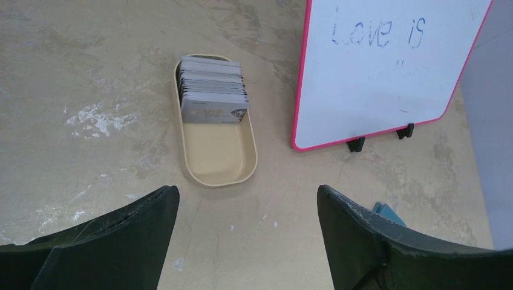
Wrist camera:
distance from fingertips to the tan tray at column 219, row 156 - 24.8 cm
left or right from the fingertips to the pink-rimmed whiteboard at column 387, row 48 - right
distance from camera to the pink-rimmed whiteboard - 42.2 cm
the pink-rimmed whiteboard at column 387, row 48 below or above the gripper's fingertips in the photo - above
